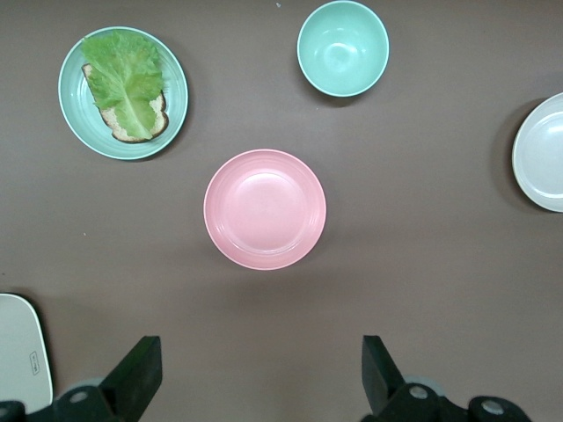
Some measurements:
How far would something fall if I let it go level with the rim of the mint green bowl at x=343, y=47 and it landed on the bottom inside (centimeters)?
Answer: 3.1 cm.
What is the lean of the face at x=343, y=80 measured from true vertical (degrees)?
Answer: 75 degrees.
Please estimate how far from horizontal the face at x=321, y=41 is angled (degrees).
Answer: 21 degrees.
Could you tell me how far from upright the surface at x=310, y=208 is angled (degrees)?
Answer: 64 degrees.
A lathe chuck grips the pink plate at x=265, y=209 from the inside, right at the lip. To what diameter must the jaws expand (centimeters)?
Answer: 18.6 cm.
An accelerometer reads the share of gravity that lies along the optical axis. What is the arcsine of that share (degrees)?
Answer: 83 degrees.
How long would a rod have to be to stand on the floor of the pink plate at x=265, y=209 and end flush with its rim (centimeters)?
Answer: 2.1 cm.
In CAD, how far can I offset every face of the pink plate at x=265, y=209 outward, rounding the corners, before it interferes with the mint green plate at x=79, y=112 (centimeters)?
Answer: 8.8 cm.
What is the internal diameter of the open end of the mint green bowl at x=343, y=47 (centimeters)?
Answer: 12.7 cm.
